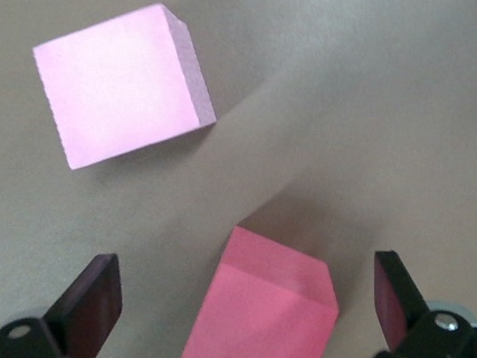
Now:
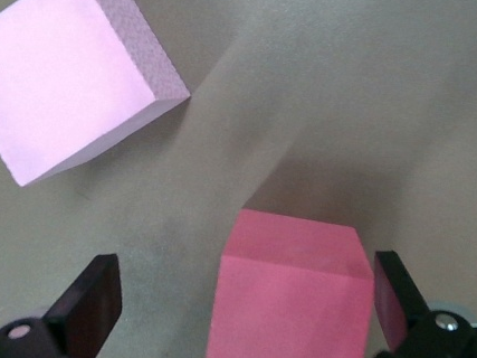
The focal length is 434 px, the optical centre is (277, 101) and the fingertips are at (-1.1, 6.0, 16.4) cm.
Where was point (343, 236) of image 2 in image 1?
[316, 267]
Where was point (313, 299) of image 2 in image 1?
[285, 318]
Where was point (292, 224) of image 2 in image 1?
[276, 248]
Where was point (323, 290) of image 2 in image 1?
[295, 311]
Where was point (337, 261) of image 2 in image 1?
[310, 287]
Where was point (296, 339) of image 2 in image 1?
[264, 348]
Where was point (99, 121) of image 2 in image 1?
[149, 132]
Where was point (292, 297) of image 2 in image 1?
[269, 311]
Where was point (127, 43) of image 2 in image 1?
[186, 73]
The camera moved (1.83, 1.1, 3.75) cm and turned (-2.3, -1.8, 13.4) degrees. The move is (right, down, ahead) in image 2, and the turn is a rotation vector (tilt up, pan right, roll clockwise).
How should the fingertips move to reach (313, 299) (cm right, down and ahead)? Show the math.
Match in image 1: (285, 318)
Lens distortion: small
With the camera's turn undone = (285, 318) rotated by (2.3, 1.8, -13.4) degrees = (346, 288)
Disparity in x = 346 − 313 = 33 px
Pixels from centre = 346 − 277 = 69 px
Depth = (focal length × move right − pixels from centre × move ahead) / disparity = (434 × 1.83 − 69 × 3.75) / 33 = (794.22 − 258.75) / 33 = 535.47 / 33 = 16.2 cm
Right of the camera = (x − centre x) × depth / focal length = (313 − 277) × 16.2 / 434 = 1.3 cm
Down from the camera = (y − centre y) × depth / focal length = (299 − 101) × 16.2 / 434 = 7.4 cm
From the fingertips = (right, down, depth) − fingertips = (1.3, 7.4, 16.2) − (-1.1, 6.0, 16.4) = (2.4, 1.4, -0.2) cm
Would the fingertips close on that exact spot? maybe
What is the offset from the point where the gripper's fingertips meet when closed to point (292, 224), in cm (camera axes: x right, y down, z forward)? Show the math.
Match in image 1: (276, 248)
Lens distortion: small
With the camera's turn undone = (276, 248) rotated by (2.3, 1.8, -13.4) degrees = (321, 224)
Disparity in x = 321 − 292 = 29 px
Pixels from centre = 321 − 277 = 44 px
Depth = (focal length × move right − pixels from centre × move ahead) / disparity = (434 × 1.83 − 44 × 3.75) / 29 = (794.22 − 165) / 29 = 629.22 / 29 = 21.7 cm
Right of the camera = (x − centre x) × depth / focal length = (292 − 277) × 21.7 / 434 = 0.8 cm
Down from the camera = (y − centre y) × depth / focal length = (224 − 101) × 21.7 / 434 = 6.1 cm
From the fingertips = (right, down, depth) − fingertips = (0.8, 6.1, 21.7) − (-1.1, 6.0, 16.4) = (1.9, 0.1, 5.3) cm
Would the fingertips close on that exact spot? no
